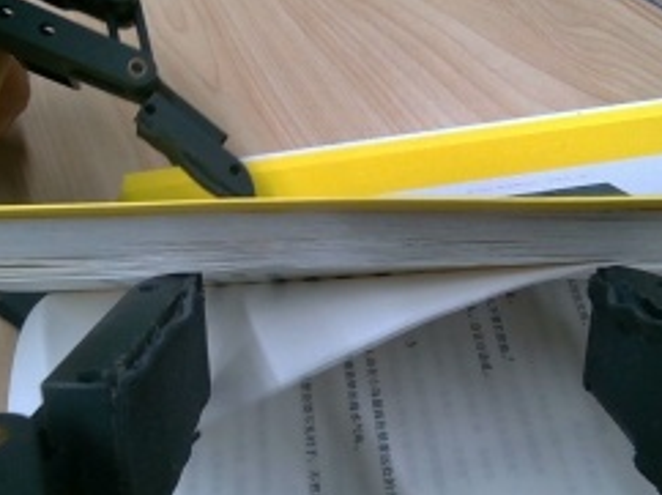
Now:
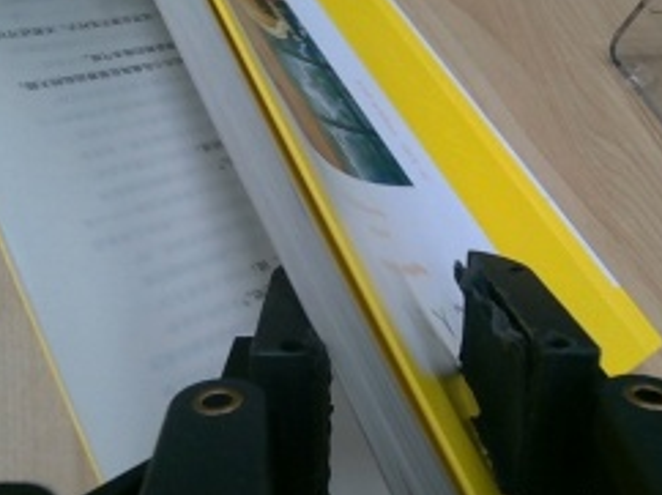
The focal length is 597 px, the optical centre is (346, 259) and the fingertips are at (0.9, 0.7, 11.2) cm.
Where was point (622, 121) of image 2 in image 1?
[594, 5]
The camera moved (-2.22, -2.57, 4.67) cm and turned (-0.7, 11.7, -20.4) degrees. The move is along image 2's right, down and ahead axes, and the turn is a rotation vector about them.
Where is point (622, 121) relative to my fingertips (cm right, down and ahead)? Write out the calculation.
In image 1: (594, 5)
Lens distortion: small
Without the rotation = (594, 5) rotated by (0.7, -11.7, 20.4) degrees = (531, 90)
Disparity in x = 531 - 622 = -91 px
Pixels from centre = 531 - 346 = 185 px
Depth = (focal length · move right - pixels from centre · move ahead) / disparity = (597 · (-2.22) - 185 · 4.67) / (-91) = (-1325.34 - 863.95) / (-91) = -2189.29 / (-91) = 24.1 cm
Right of the camera = (x - centre x) · depth / focal length = (622 - 346) · 24.1 / 597 = 11.1 cm
Down from the camera = (y - centre y) · depth / focal length = (121 - 259) · 24.1 / 597 = -5.6 cm
Offset = (right, down, depth) - fingertips = (11.1, -5.6, 24.1) - (0.9, 0.7, 11.2) = (10.2, -6.3, 12.9) cm
Would the fingertips close on that exact spot? no
